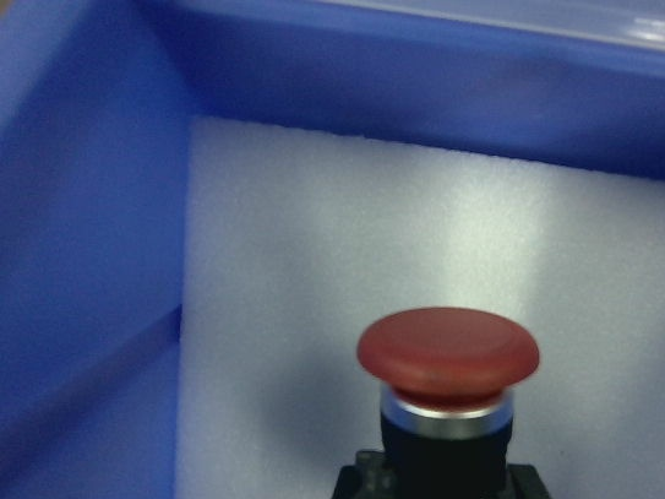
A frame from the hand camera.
- Give the depth of the white foam at (646, 285) relative to the camera. Report lengths in cm. No need to be exact. Leave out the unit.
= 16
- Test: the red-capped button at (445, 356) width greater than 2 centimetres?
= yes
- Find the distance between the red-capped button at (445, 356) and the camera. Report lengths in cm. No need to be exact. Leave out the unit.
= 13
